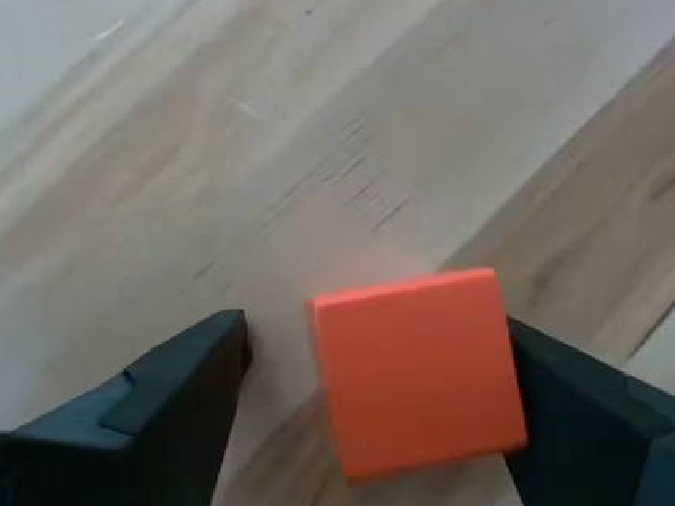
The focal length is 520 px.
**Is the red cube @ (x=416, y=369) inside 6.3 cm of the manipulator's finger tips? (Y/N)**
Y

